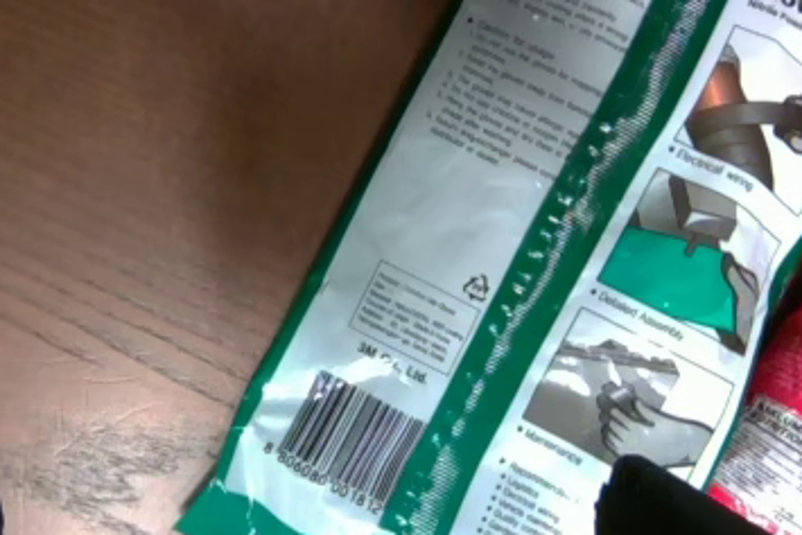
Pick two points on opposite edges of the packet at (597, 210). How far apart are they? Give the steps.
Physical size: about 12.5 cm
Edges: (404, 110), (774, 301)
Apparent size = sqrt((774 - 404)^2 + (301 - 110)^2) = 416 px
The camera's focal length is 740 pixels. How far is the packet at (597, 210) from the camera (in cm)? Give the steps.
Distance = focal length * physical size / apparent size = 740 * 12.5 / 416 = 22.2 cm
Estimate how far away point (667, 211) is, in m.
0.216
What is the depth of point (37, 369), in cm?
23.1
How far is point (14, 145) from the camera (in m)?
0.230
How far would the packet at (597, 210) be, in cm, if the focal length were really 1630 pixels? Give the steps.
Distance = focal length * physical size / apparent size = 1630 * 12.5 / 416 = 49.0 cm
